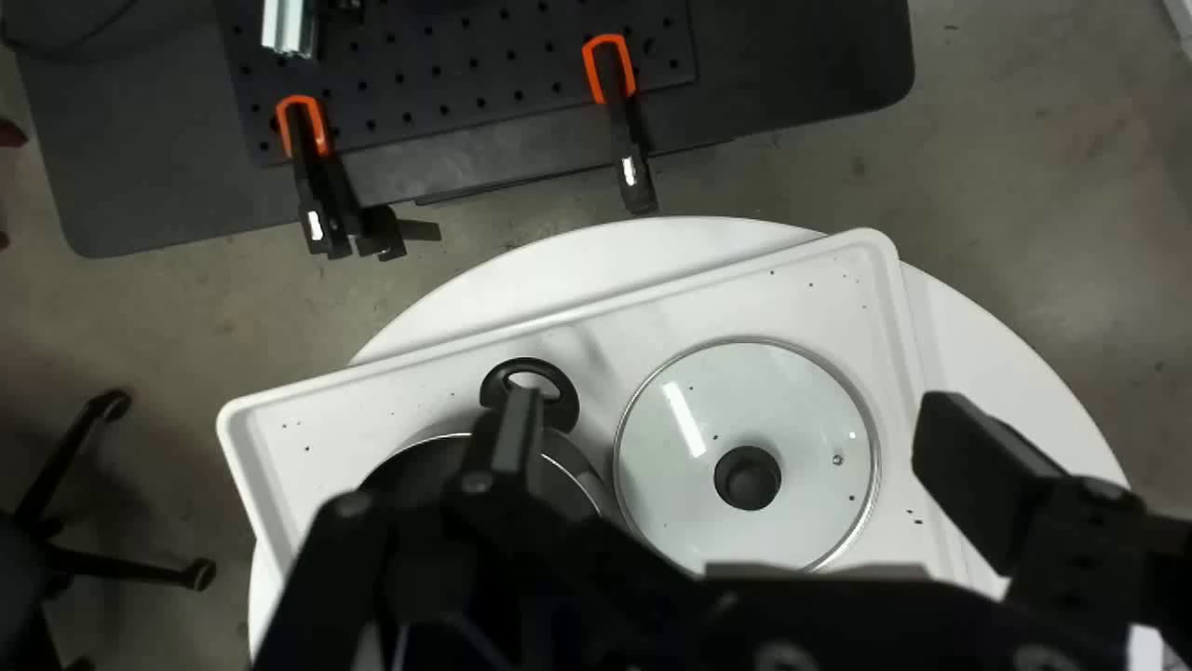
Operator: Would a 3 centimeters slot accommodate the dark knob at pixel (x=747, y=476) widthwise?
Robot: Nope
